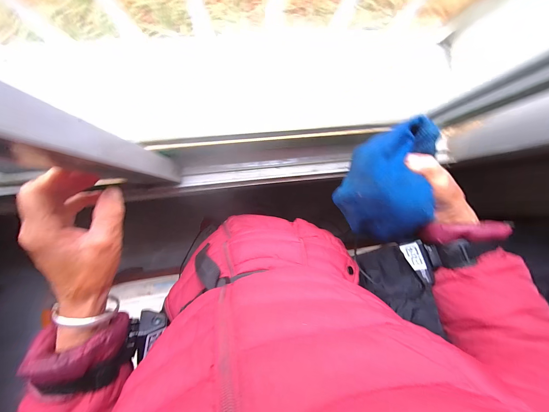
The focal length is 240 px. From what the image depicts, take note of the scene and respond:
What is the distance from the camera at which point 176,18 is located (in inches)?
83.42

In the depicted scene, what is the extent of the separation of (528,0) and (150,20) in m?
2.496

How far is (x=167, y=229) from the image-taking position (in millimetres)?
1245

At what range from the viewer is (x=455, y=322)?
1.020 ft

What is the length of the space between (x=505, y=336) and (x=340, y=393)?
0.847ft

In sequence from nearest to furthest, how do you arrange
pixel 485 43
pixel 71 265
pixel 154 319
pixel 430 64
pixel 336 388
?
pixel 336 388, pixel 71 265, pixel 154 319, pixel 485 43, pixel 430 64

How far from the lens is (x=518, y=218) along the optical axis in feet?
2.240

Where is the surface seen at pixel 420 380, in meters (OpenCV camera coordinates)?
(0.087, 0.105, 0.143)

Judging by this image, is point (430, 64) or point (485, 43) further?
point (430, 64)

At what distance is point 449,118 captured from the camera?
35.0 centimetres

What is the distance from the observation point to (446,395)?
5.35 inches

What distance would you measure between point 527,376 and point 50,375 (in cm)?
38.7

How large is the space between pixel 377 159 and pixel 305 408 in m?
0.289

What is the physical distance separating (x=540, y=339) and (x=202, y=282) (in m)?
0.398

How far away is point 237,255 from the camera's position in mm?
377

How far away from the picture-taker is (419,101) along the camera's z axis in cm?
57.4

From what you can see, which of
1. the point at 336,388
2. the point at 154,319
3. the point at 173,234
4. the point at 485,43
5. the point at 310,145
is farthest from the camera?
the point at 173,234

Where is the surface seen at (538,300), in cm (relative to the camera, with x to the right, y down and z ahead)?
(30.9, 11.0, 27.9)

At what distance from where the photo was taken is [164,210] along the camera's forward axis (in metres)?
1.212

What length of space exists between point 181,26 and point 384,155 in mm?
2603

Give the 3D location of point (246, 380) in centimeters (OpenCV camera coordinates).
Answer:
(-1.7, 10.6, 14.5)

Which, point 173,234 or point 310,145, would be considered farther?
point 173,234
